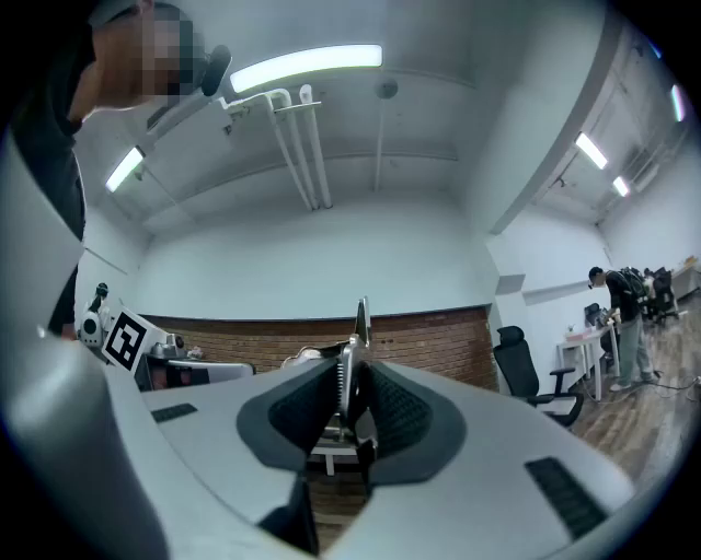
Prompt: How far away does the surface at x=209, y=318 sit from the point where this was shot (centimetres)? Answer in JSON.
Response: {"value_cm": 143.2}

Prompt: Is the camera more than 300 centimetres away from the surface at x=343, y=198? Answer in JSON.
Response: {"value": false}

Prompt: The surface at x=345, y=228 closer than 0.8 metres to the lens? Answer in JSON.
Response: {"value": false}

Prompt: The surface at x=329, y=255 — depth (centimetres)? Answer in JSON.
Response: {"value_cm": 167.6}

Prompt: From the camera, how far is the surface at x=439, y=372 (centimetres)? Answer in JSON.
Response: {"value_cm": 129.0}

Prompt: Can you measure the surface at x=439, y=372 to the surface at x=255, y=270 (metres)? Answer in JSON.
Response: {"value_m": 2.100}

